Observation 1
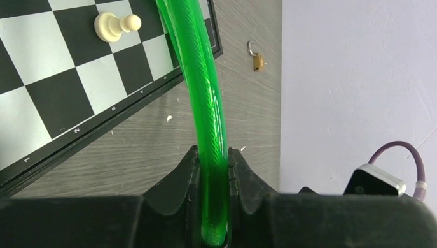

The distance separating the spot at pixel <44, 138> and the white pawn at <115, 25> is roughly 9 cm.
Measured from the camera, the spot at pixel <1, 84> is 14 cm away.
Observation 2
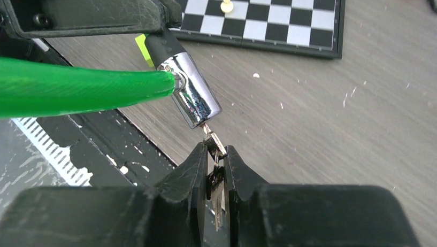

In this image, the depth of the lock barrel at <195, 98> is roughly 12 cm.
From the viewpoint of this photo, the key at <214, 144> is 13 cm away.
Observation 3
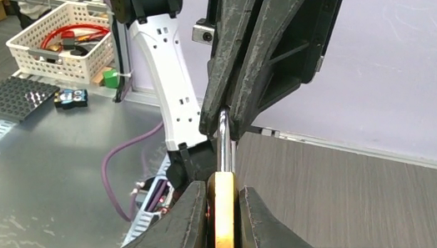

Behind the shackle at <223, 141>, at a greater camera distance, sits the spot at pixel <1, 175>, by 53 cm.
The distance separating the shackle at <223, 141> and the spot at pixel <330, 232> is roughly 54 cm.
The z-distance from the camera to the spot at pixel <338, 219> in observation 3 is 63 cm.
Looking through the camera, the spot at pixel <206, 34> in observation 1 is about 11 cm away.
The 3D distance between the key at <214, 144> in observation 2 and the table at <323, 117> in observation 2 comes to 28 cm.
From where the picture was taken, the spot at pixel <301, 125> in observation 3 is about 87 cm away.
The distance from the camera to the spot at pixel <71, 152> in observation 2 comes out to 36 cm.
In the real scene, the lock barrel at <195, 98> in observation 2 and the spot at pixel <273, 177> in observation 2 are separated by 25 cm, point to point.
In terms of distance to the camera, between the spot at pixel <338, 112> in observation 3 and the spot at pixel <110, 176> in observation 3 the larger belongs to the spot at pixel <338, 112> in observation 3.
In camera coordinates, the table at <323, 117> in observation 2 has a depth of 35 cm.
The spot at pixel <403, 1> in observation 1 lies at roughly 69 cm from the camera.
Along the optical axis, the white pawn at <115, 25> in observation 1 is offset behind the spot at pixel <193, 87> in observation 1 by 9 cm.
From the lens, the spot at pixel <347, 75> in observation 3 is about 77 cm away.
